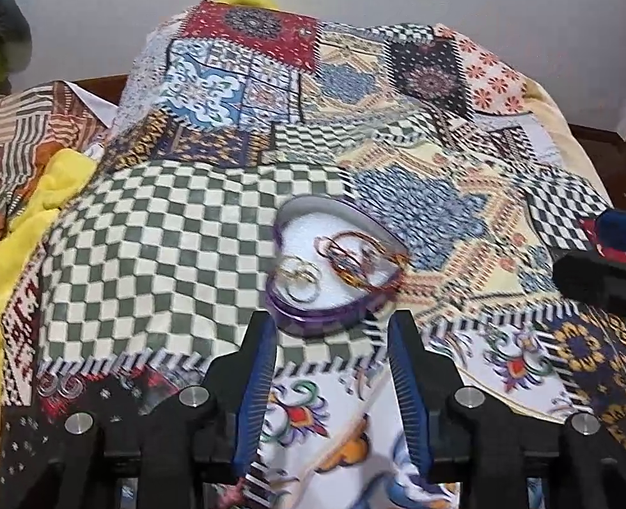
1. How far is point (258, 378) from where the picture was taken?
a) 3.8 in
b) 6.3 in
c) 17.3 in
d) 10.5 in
a
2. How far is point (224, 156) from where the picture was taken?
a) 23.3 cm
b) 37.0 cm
b
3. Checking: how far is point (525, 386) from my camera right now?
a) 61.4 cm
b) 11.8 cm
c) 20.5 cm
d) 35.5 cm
c
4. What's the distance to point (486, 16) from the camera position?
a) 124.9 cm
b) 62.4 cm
a
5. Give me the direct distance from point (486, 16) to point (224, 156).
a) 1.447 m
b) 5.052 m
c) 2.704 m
a
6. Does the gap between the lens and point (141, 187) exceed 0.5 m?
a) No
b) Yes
a
